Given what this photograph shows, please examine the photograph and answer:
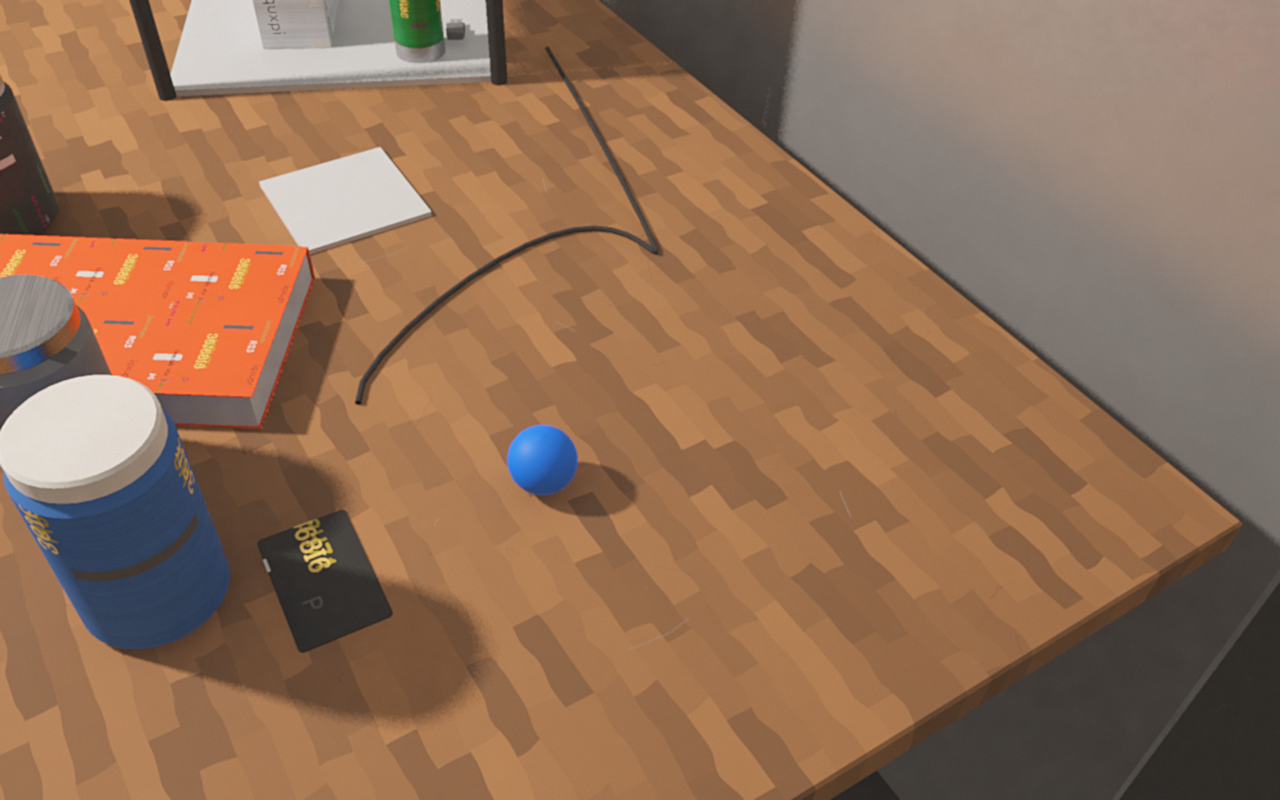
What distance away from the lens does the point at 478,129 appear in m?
0.982

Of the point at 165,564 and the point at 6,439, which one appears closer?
the point at 6,439

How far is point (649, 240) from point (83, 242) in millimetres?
411

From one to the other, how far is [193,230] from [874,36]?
1.894 ft

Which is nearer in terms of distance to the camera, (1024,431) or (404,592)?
(404,592)

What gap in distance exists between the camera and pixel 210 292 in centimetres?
77.5

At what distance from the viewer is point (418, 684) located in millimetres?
602

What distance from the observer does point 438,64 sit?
1.045 metres

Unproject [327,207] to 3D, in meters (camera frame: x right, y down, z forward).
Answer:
(-0.246, -0.151, 0.889)

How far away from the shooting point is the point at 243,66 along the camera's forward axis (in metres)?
1.032

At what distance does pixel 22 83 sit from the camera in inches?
39.86

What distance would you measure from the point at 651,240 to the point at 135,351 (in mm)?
375

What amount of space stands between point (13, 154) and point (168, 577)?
1.344 feet

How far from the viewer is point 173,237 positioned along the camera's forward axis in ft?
2.834

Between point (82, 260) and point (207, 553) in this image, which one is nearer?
point (207, 553)

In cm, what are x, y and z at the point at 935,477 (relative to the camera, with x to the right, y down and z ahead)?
(18.7, 4.9, 71.6)

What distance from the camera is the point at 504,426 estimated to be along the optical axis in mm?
736
